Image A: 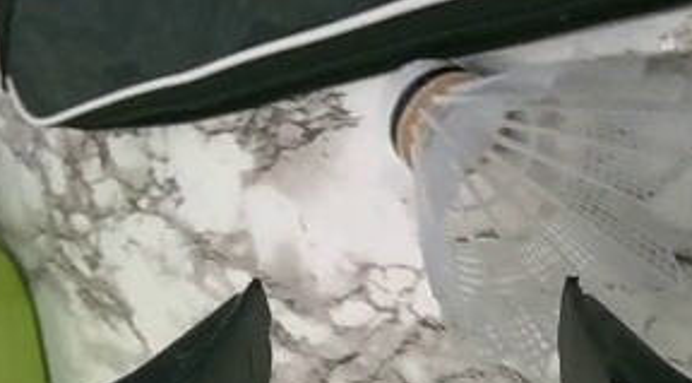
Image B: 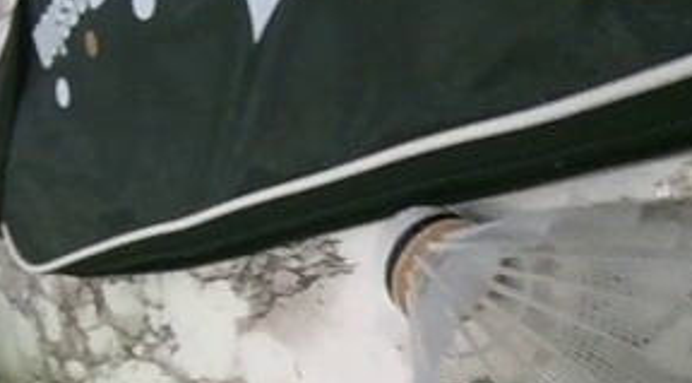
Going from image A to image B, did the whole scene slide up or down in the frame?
down
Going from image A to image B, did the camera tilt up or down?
up
